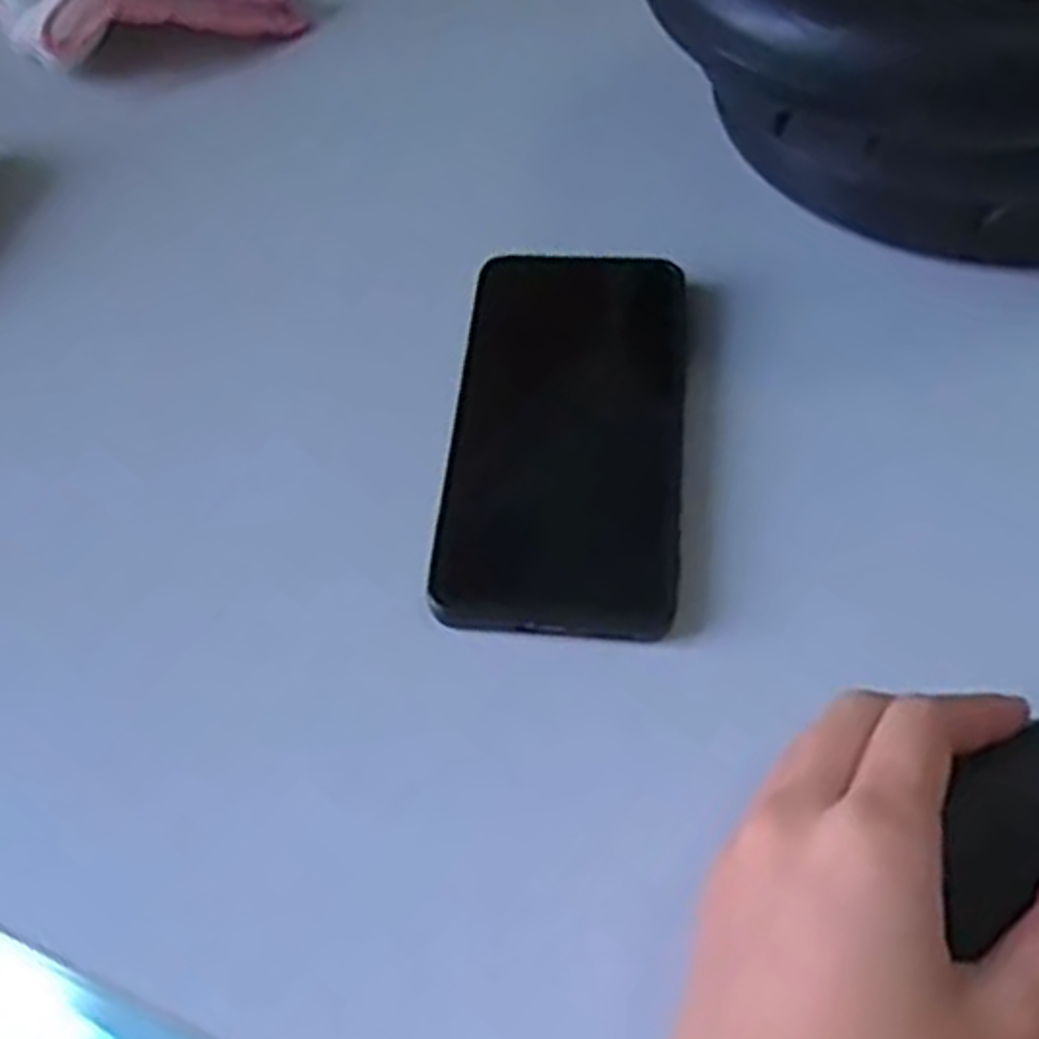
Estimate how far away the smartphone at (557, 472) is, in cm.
40.7
